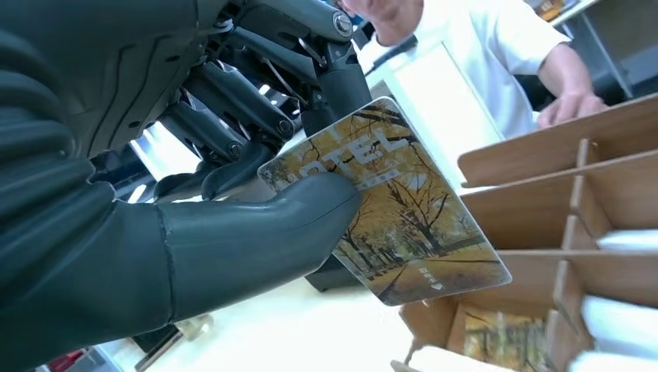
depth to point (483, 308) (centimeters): 24.0
